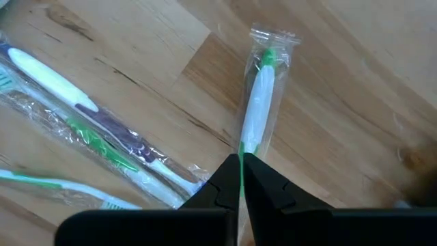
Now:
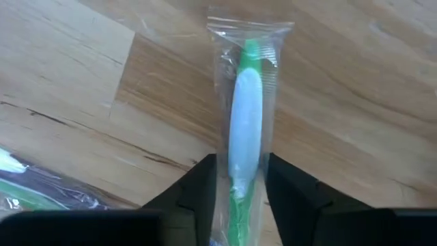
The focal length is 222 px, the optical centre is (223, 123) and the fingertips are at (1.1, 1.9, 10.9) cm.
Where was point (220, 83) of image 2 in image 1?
[249, 72]
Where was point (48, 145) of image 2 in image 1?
[118, 97]
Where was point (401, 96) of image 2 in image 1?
[372, 111]
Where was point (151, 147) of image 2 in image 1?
[195, 113]
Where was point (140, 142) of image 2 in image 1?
[188, 108]
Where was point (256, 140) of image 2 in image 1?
[264, 117]
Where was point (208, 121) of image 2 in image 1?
[239, 100]
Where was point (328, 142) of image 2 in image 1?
[319, 133]
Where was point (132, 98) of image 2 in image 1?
[194, 75]
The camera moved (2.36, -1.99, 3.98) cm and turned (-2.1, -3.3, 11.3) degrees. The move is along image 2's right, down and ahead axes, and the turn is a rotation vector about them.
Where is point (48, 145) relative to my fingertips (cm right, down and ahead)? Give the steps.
Match in image 1: (118, 97)
Lens distortion: small
Corrected for the turn = (118, 97) rotated by (2.1, 3.3, -11.3) degrees = (129, 109)
Parallax in x = 129 − 48 = 81 px
Pixels from centre = 129 − 223 = -94 px
Depth = (focal length × move right − pixels from centre × move ahead) ÷ parallax = (222 × 2.36 − (-94) × 3.98) ÷ 81 = (523.92 − (-374.12)) ÷ 81 = 898.04 ÷ 81 = 11.1 cm
Right of the camera = (x − centre x) × depth ÷ focal length = (48 − 223) × 11.1 ÷ 222 = -8.8 cm
Down from the camera = (y − centre y) × depth ÷ focal length = (145 − 123) × 11.1 ÷ 222 = 1.1 cm
From the fingertips = (right, down, depth) − fingertips = (-8.8, 1.1, 11.1) − (1.1, 1.9, 10.9) = (-9.9, -0.8, 0.2) cm
Between the fingers? no
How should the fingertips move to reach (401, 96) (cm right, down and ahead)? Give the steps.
Match in image 1: (372, 111)
Lens distortion: small
Corrected for the turn = (372, 111) rotated by (2.1, 3.3, -11.3) degrees = (386, 71)
Parallax in y = 71 − 96 = -25 px
Pixels from centre = 71 − 123 = -52 px
Depth = (focal length × move down − pixels from centre × move ahead) ÷ parallax = (222 × (-1.99) − (-52) × 3.98) ÷ (-25) = (-441.78 − (-206.96)) ÷ (-25) = -234.82 ÷ (-25) = 9.4 cm
Right of the camera = (x − centre x) × depth ÷ focal length = (401 − 223) × 9.4 ÷ 222 = 7.5 cm
Down from the camera = (y − centre y) × depth ÷ focal length = (96 − 123) × 9.4 ÷ 222 = -1.1 cm
From the fingertips = (right, down, depth) − fingertips = (7.5, -1.1, 9.4) − (1.1, 1.9, 10.9) = (6.4, -3.0, -1.5) cm
Between the fingers? no
